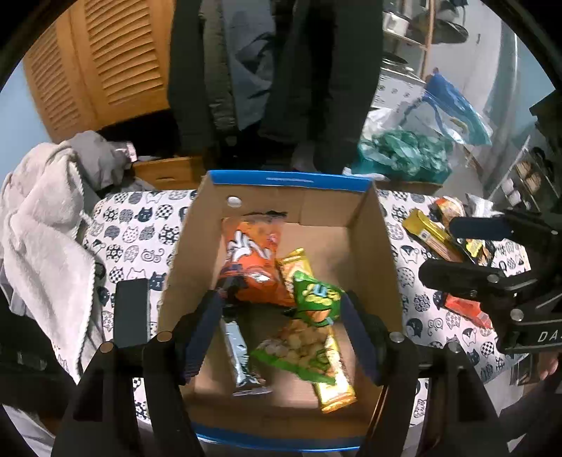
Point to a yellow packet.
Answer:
(334,383)

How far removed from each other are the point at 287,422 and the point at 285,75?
665 millimetres

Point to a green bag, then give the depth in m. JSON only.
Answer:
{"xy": [316, 299], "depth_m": 0.210}

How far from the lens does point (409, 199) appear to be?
379mm

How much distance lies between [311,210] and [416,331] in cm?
25.2

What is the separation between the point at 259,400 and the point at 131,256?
1.039 ft

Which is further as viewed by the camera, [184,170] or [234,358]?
[184,170]

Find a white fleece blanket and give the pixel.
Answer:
[46,225]

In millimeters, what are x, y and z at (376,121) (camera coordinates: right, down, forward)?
(280, -332, 511)

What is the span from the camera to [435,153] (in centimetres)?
42.1

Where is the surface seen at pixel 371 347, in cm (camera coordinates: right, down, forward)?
(3.6, 4.4, 7.2)

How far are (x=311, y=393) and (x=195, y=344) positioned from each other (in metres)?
0.224

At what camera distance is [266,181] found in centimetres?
27.9

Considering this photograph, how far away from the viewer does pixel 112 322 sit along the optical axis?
26.1 cm

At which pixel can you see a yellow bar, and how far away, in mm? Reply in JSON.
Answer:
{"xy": [429, 236], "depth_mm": 316}

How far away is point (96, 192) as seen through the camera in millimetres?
508

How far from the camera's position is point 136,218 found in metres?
0.363

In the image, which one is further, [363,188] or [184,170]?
[184,170]

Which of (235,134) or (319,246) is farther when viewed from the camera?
(235,134)

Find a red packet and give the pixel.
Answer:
[467,309]

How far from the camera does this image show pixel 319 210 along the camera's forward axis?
12.63 inches

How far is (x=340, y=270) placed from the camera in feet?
1.019

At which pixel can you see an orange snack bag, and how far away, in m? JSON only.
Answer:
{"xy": [251, 264], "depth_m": 0.233}
